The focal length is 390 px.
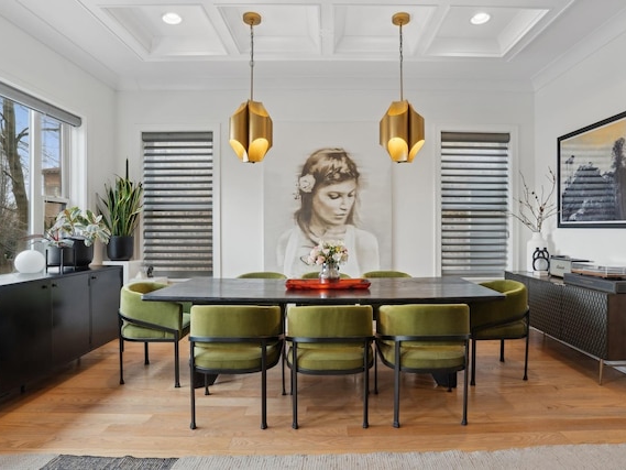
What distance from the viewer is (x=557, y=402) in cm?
294

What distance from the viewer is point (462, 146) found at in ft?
16.8

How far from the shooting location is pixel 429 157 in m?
5.07

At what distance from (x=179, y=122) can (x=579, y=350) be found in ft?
17.2

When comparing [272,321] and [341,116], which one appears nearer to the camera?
[272,321]

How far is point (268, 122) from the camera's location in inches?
130

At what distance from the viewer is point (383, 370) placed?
3648 mm

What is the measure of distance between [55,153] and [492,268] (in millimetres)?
5453

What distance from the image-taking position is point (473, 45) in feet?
14.3

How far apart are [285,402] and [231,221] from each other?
2.71 meters

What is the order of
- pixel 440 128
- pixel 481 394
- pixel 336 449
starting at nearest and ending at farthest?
pixel 336 449 < pixel 481 394 < pixel 440 128

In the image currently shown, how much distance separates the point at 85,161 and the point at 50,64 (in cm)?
106

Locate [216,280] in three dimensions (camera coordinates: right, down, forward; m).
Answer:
(-0.93, 0.43, 3.78)

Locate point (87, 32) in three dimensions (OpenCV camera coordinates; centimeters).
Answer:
(-220, -198, 387)

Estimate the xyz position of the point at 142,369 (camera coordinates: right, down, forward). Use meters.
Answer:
(-1.60, 1.26, 3.72)

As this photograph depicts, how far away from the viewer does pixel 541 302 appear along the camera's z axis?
13.4 feet

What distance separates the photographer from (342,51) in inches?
171

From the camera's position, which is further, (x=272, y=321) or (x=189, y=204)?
(x=189, y=204)

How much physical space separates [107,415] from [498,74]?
537cm

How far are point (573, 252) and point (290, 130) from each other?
3592 mm

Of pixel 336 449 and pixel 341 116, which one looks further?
pixel 341 116

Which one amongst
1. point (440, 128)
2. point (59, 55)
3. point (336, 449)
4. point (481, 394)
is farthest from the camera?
point (440, 128)

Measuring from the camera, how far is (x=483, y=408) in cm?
284
